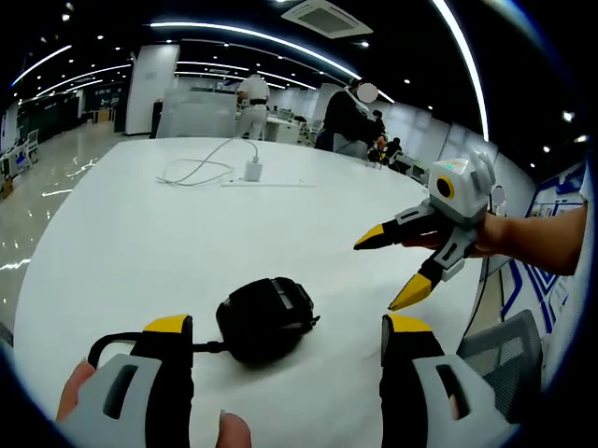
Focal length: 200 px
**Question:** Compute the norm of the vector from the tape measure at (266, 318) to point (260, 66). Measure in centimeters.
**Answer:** 675.5 cm

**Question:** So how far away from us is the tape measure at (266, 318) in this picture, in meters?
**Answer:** 0.133 m

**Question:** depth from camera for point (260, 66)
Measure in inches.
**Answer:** 179.4 in

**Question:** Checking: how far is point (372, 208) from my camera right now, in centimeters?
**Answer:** 59.7 cm

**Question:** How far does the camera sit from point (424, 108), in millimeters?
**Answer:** 3920 mm

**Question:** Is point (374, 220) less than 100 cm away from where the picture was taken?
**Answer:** yes

